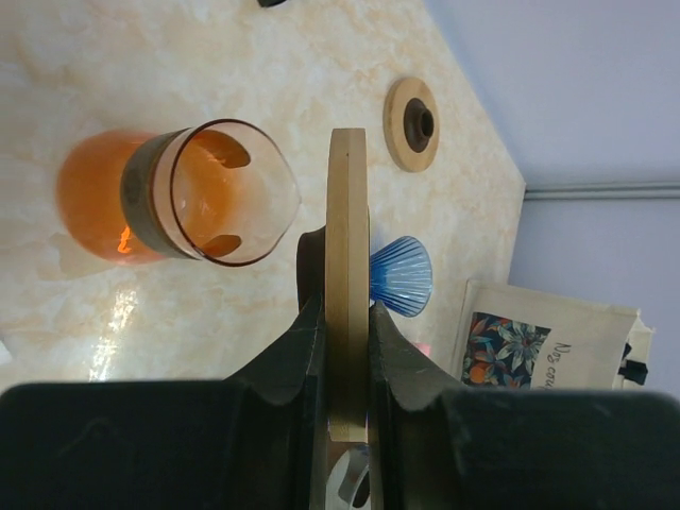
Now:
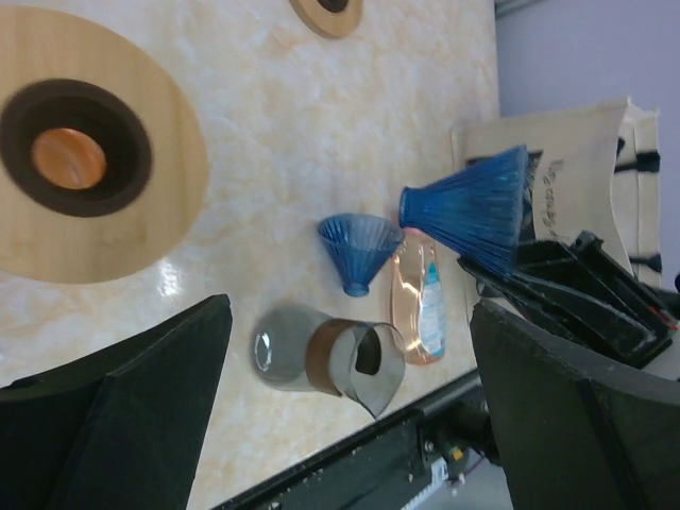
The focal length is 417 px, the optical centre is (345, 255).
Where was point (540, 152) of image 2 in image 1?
[548, 330]
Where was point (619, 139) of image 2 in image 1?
[627, 345]
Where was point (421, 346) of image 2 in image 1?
hidden
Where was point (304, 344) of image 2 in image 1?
hidden
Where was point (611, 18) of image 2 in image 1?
[619, 236]
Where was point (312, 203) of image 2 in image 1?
hidden
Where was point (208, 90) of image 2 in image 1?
[298, 175]
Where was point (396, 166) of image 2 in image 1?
hidden
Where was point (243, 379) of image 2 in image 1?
hidden
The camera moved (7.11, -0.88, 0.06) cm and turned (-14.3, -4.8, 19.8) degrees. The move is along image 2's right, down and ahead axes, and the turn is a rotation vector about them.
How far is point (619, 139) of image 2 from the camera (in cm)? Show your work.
Match in image 1: (627, 345)
Lens distortion: small
Without the rotation = (627, 345) rotated by (14.3, 4.8, -19.8) degrees = (680, 130)
Shift in x = 680 - 619 = 61 px
Pixels from centre = 680 - 345 = 335 px
Depth = (focal length · move right - pixels from centre · move ahead) / shift = (417 · 7.11 - 335 · 0.06) / 61 = (2964.87 - 20.1) / 61 = 2944.77 / 61 = 48.3 cm
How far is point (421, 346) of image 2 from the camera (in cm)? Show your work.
Match in image 1: hidden, so can't triangulate
Estimated depth ≈ 53.7 cm
